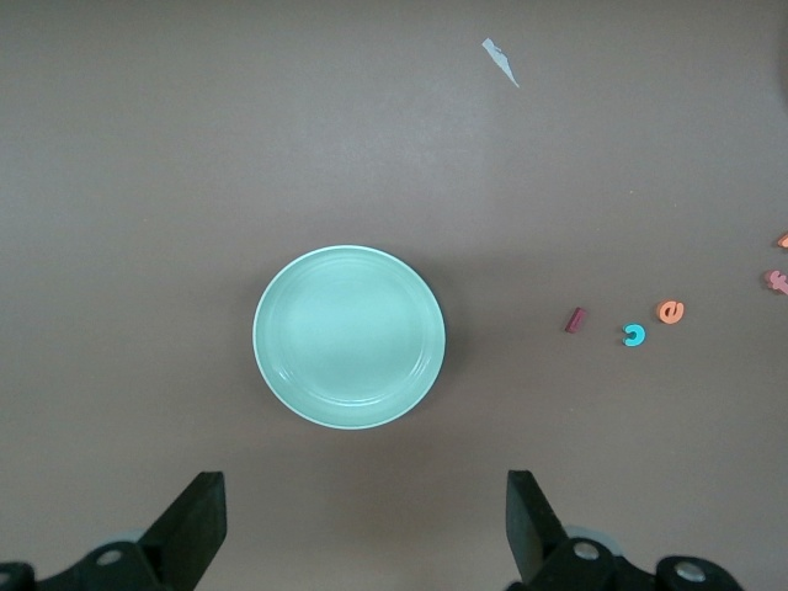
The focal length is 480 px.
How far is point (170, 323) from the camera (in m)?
0.510
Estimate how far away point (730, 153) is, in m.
0.481
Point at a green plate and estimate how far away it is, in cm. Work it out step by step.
Position in the image: (349, 333)
Opposite edges: (253, 336), (445, 336)
Apparent size = 445 - 253 = 192 px
Real size: about 19.9 cm
Depth = focal length * real size / apparent size = 480 * 19.9 / 192 = 49.8 cm
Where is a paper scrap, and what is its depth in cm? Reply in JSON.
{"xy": [496, 54], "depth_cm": 46.0}
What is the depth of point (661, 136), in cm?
47.7
